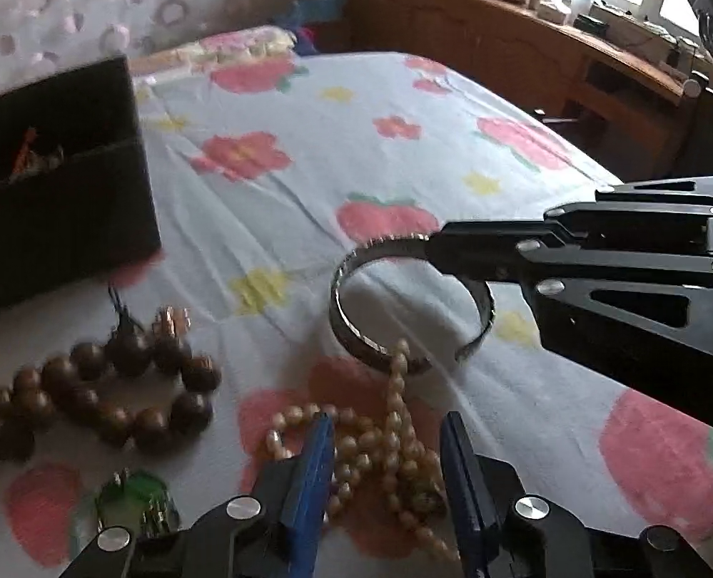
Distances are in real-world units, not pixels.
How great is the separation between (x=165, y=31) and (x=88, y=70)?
1902 mm

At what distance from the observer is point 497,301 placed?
18.3 centimetres

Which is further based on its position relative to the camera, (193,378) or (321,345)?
(321,345)

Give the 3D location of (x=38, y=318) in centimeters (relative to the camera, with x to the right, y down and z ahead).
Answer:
(-13.2, 1.0, 14.7)

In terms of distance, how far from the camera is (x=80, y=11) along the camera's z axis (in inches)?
50.77

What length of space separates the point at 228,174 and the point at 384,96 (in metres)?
0.160

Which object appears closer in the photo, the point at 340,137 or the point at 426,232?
the point at 426,232

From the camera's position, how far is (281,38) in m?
1.136

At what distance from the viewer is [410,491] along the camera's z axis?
0.396ft

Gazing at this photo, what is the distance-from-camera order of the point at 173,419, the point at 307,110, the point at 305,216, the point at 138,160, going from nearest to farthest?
the point at 173,419 → the point at 138,160 → the point at 305,216 → the point at 307,110

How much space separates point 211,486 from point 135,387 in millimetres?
44

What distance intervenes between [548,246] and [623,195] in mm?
46

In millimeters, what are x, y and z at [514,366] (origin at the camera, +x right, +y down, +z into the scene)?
(61, 30, 160)

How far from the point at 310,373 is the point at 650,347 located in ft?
0.351

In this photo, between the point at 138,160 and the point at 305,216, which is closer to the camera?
the point at 138,160

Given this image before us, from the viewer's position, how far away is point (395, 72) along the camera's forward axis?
0.370 metres

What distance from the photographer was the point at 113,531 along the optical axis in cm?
6.6

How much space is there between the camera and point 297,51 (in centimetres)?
113.0

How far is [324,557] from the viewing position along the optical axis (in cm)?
10.6

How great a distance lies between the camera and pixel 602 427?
144mm

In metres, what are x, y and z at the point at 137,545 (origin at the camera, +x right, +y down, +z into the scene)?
(-0.043, 0.047, 0.065)

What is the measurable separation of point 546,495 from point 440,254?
9.5cm

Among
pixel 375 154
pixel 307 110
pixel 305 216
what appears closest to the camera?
pixel 305 216
